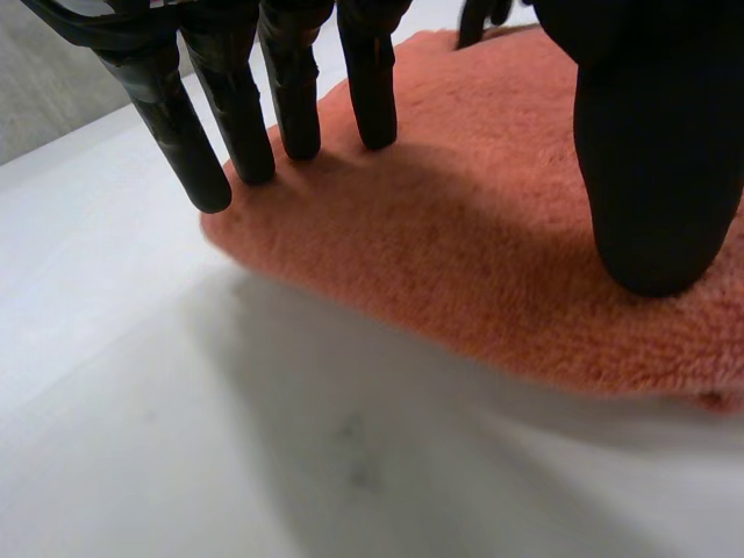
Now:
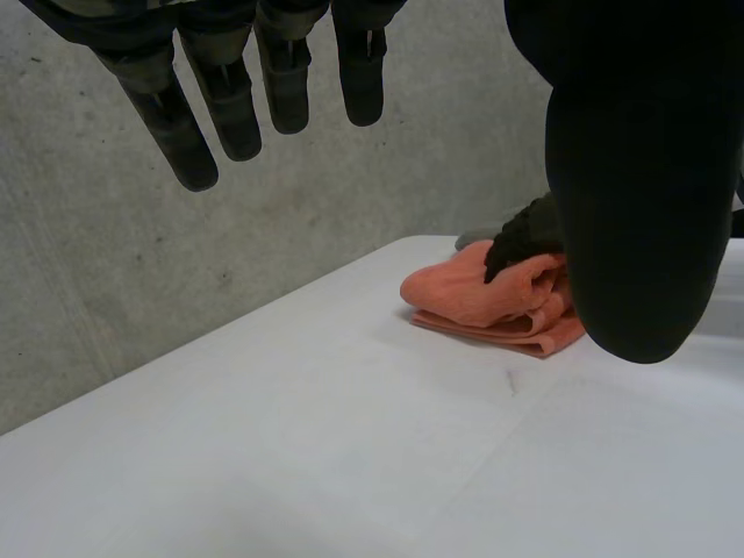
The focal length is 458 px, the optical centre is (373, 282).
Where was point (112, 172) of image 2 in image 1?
out of view
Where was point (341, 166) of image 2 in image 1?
out of view
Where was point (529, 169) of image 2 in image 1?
out of view
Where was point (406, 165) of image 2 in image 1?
out of view
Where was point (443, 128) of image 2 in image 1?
out of view
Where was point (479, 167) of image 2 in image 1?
out of view
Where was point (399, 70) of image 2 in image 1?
out of view
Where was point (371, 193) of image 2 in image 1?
out of view
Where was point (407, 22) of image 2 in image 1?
out of view
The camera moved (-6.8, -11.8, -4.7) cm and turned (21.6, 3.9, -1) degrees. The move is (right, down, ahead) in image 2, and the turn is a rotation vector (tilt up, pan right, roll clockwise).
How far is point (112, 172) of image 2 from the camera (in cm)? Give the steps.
Same point in image 1: out of view, so can't triangulate
Estimated depth ≈ 63.4 cm
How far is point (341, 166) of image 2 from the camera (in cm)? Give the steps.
Same point in image 1: out of view, so can't triangulate
Estimated depth ≈ 90.6 cm
